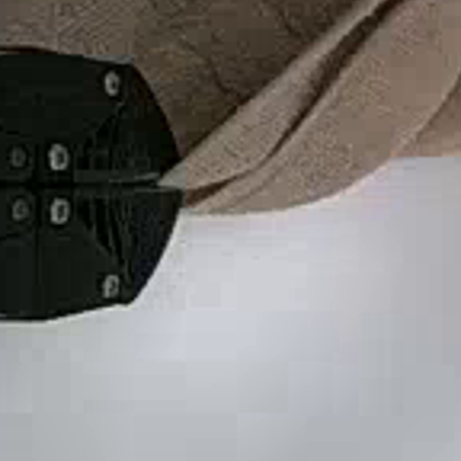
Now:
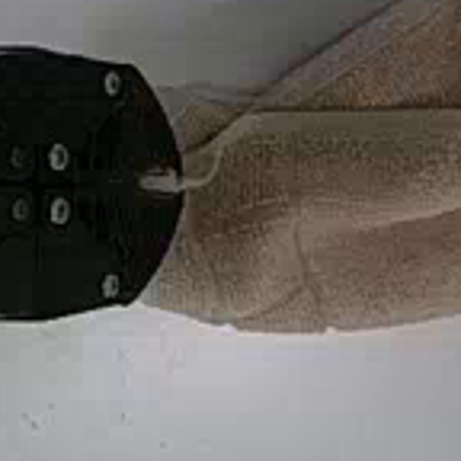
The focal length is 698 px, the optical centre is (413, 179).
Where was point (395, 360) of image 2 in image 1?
[347, 288]
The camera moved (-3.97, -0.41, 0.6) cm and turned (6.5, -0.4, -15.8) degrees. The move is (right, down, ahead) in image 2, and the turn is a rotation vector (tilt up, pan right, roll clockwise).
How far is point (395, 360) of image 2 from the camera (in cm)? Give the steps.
Match in image 1: (347, 288)
Lens distortion: small
With the camera's turn undone = (347, 288) rotated by (-6.5, 0.4, 15.8) degrees = (312, 348)
Disparity in x = 312 − 395 = -83 px
Pixels from centre = 312 − 413 = -101 px
Depth = (focal length × move right − pixels from centre × move ahead) ÷ disparity = (698 × (-3.97) − (-101) × 0.6) ÷ (-83) = (-2771.06 − (-60.6)) ÷ (-83) = -2710.46 ÷ (-83) = 32.7 cm
